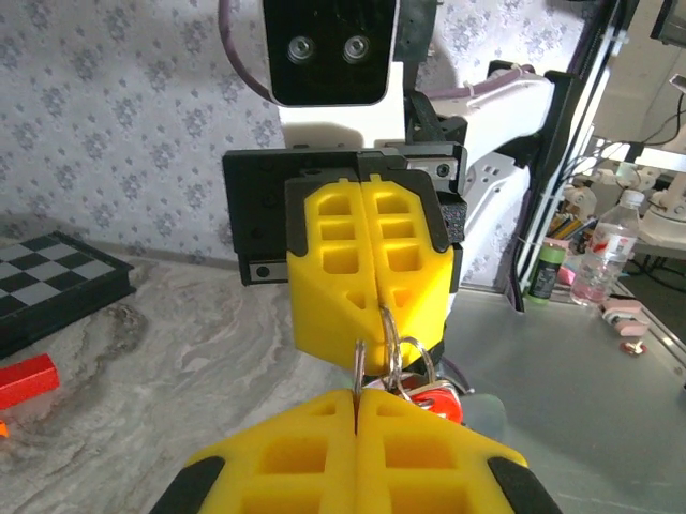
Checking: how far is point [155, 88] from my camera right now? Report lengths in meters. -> Point [155, 88] sits about 0.673m away.
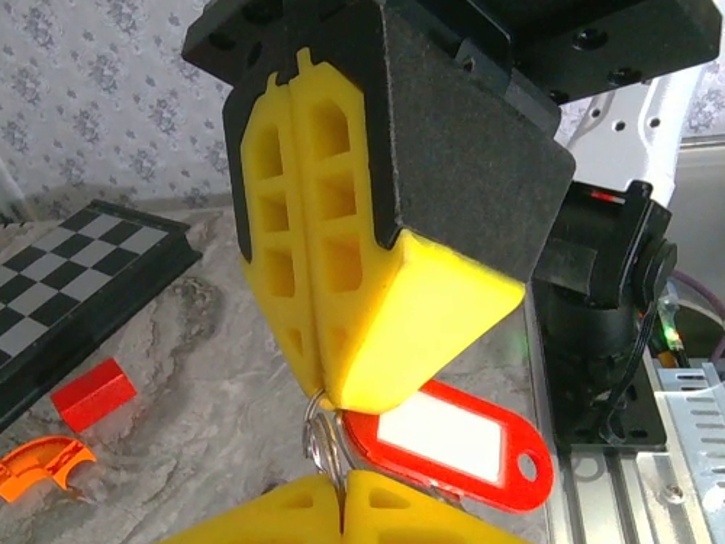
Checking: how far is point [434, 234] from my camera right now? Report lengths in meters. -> Point [434, 234] sits about 0.093m away.
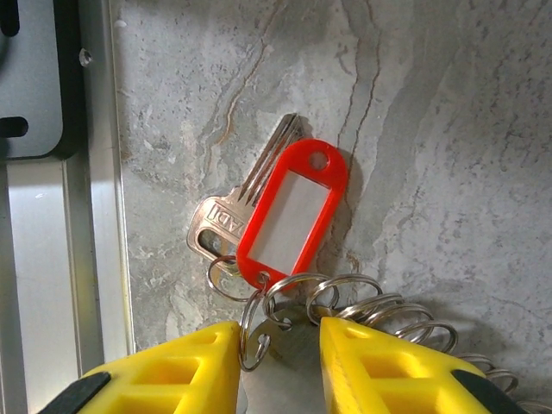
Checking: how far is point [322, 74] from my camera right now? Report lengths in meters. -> Point [322, 74] sits about 0.102m away.
